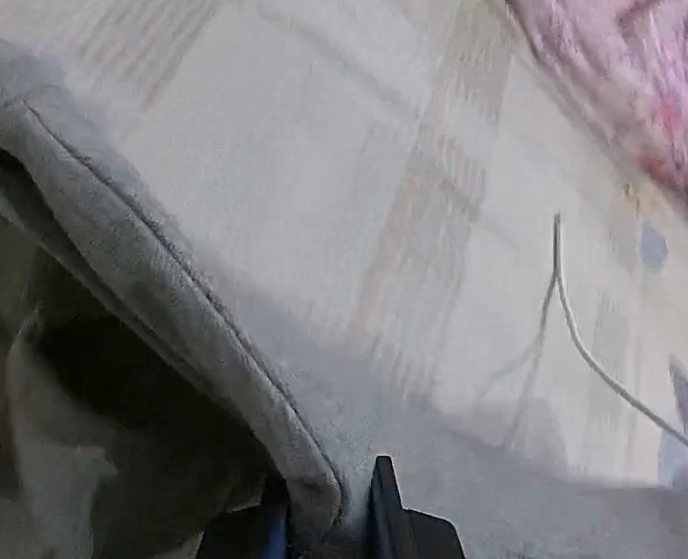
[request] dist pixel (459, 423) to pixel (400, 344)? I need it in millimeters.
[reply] 69
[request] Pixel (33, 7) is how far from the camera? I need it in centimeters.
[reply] 24.6
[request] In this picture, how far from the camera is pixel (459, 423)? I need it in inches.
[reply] 13.5
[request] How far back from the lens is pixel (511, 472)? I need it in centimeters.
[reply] 35.7
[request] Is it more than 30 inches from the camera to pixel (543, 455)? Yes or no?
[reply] No
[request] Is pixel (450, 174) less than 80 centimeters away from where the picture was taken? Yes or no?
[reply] Yes
